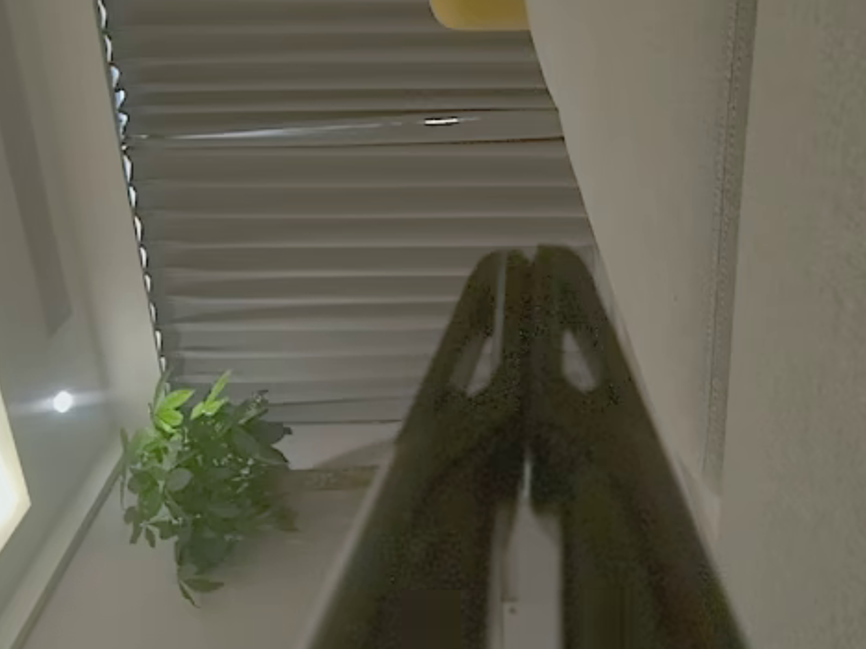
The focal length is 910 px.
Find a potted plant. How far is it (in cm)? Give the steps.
Pixel: (202, 466)
Edges: (152, 408), (251, 534)
Apparent size = sqrt((251 - 152)^2 + (534 - 408)^2) = 160 px
Actual size ≈ 65.8 cm
Depth = focal length * actual size / apparent size = 910 * 65.8 / 160 = 374.2 cm
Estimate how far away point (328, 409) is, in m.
4.468
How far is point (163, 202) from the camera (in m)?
4.039
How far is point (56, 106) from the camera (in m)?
3.795
